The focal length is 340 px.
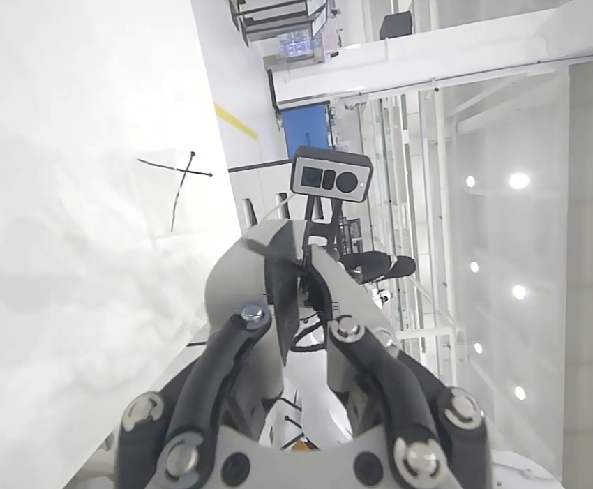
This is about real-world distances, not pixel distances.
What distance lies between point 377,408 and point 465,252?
16.052ft

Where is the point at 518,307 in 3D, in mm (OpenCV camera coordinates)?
(2519, 715, 3610)

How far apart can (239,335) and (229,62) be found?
3253 mm

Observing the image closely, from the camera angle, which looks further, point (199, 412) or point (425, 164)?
point (425, 164)

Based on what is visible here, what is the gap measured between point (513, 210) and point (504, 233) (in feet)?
0.97

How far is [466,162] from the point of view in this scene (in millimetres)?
4076

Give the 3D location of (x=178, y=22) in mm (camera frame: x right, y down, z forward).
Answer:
(-189, -355, 507)

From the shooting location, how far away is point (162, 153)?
1.367ft

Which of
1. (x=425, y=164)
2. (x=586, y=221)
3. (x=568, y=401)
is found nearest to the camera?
(x=586, y=221)

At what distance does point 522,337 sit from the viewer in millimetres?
3594

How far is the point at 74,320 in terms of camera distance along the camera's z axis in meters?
0.24

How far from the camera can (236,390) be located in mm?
79

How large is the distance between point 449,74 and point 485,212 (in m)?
1.89

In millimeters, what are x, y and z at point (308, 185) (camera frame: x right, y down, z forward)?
(9, -47, 262)

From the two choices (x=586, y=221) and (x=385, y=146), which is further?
(x=385, y=146)

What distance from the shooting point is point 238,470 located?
0.06m

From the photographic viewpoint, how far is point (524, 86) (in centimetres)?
308.6

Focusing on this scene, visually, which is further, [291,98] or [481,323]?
[481,323]

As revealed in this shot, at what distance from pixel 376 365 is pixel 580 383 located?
4154mm

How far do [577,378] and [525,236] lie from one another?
56.78 inches

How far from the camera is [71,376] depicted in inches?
9.03

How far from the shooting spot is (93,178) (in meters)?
0.28

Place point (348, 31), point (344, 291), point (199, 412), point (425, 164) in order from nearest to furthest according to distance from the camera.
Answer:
1. point (199, 412)
2. point (344, 291)
3. point (348, 31)
4. point (425, 164)
